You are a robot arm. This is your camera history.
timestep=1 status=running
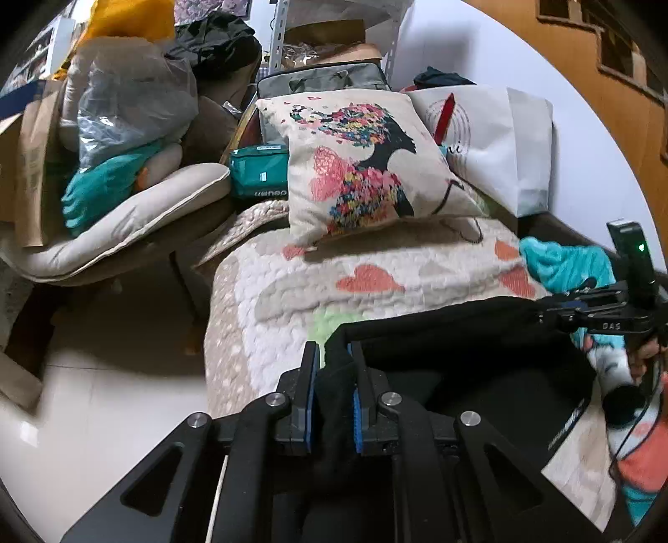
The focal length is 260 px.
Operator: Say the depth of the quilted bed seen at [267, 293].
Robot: about 34.2 cm
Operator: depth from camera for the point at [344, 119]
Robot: about 38.9 cm
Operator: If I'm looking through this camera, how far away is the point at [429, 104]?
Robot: about 50.5 cm
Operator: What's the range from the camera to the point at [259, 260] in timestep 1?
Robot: about 39.0 cm
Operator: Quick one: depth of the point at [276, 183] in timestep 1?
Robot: about 44.2 cm
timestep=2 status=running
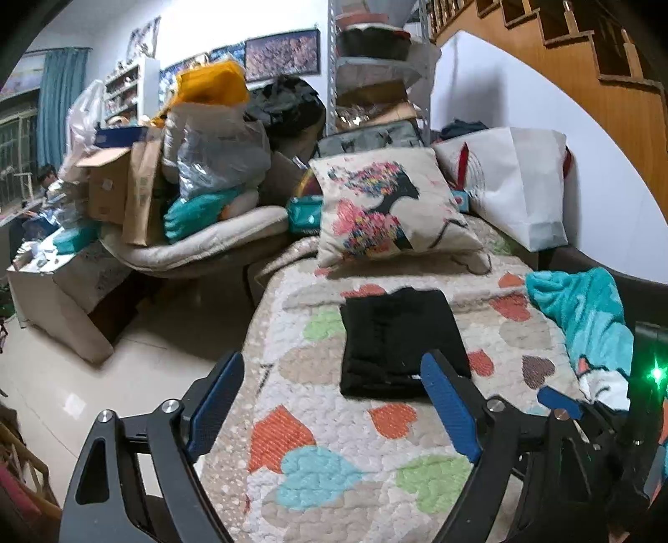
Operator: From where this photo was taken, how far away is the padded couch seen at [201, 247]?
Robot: about 59.4 cm
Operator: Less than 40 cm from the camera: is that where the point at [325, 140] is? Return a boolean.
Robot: false
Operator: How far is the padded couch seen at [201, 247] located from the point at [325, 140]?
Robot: about 59.8 cm
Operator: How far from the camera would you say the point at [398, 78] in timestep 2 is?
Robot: about 80.2 cm
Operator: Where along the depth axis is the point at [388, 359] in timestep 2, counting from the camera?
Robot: about 32.6 cm
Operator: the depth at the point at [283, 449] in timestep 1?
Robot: about 6.2 cm
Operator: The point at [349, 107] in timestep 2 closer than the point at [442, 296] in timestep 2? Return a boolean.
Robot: false
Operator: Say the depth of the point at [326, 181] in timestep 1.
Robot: about 35.7 cm
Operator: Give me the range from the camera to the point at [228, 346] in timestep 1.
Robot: about 29.6 cm
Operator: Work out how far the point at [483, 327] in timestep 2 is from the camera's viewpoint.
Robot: about 41.5 cm
